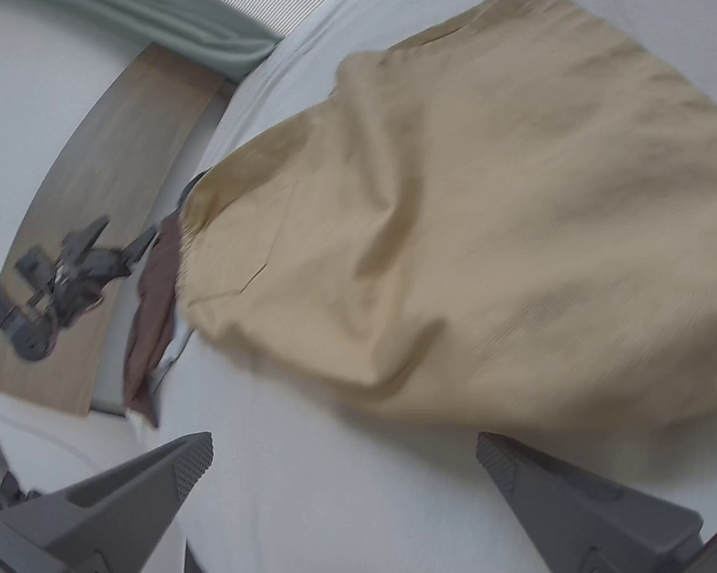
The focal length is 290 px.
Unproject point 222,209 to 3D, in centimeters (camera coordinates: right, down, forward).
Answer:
(-16.1, -9.3, 31.5)

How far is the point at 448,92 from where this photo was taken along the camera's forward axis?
143mm

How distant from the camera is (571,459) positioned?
0.235ft

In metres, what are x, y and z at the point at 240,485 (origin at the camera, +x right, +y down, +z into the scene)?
(-0.086, 0.147, 0.175)

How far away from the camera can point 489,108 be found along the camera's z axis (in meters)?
0.130

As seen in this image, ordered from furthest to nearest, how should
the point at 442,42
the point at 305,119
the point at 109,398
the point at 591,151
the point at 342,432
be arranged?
the point at 109,398 → the point at 305,119 → the point at 442,42 → the point at 342,432 → the point at 591,151

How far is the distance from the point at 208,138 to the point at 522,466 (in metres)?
1.347

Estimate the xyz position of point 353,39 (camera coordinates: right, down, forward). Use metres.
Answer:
(-0.003, -0.346, 0.330)

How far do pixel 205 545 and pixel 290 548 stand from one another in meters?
0.147

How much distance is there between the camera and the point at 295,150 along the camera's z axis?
246mm

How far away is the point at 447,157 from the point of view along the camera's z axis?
14.2 cm

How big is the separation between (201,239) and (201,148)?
949 mm

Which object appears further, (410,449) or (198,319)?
(198,319)

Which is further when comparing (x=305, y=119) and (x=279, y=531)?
(x=305, y=119)

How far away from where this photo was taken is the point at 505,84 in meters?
0.124

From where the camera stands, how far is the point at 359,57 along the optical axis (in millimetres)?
183

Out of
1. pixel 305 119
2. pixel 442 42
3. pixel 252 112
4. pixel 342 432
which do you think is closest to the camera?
pixel 342 432

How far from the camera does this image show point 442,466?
0.098 m

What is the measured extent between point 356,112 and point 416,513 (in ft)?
0.718

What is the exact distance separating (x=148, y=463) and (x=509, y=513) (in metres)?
0.114

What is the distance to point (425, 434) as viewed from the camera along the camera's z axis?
0.108m

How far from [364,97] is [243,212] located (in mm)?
172

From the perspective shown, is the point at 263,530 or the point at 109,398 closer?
the point at 263,530
